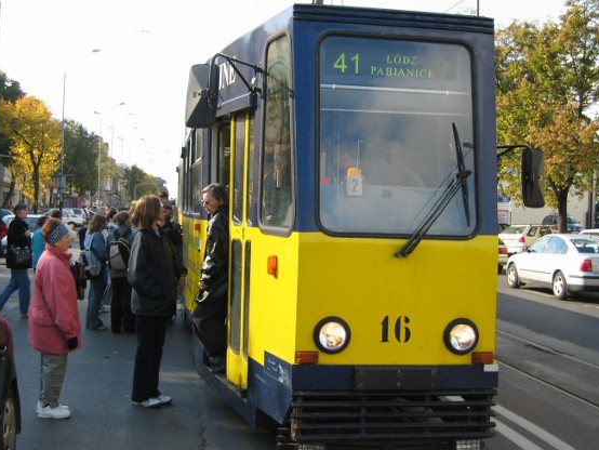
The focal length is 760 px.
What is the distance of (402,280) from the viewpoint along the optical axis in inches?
190

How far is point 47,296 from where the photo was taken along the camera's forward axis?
6049 millimetres

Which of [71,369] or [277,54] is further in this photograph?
[71,369]

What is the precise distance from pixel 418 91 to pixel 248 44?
58.8 inches

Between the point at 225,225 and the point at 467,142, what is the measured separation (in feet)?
6.89

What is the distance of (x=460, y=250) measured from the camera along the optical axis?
16.2 feet

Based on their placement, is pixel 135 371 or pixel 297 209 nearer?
pixel 297 209

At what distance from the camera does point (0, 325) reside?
16.7ft

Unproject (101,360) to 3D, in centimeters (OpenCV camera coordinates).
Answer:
(-230, 157, 880)

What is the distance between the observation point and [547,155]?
28.7 m

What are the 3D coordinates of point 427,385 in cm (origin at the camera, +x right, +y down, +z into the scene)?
(80, 101, 476)

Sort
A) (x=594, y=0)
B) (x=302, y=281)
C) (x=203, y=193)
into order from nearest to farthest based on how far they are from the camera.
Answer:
(x=302, y=281)
(x=203, y=193)
(x=594, y=0)

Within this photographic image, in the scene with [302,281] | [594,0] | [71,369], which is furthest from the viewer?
[594,0]

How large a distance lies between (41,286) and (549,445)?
421 centimetres

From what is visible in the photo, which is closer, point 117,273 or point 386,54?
point 386,54

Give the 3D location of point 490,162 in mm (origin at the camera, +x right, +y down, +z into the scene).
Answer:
(1279, -417, 5082)

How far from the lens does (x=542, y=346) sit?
1069 cm

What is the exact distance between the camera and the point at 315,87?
486 cm

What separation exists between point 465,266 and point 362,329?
0.80 meters

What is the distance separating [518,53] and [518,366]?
25.3 m

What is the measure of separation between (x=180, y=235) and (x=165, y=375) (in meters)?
3.73

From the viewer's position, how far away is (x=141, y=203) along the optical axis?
6.61 metres

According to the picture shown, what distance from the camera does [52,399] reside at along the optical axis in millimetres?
6326
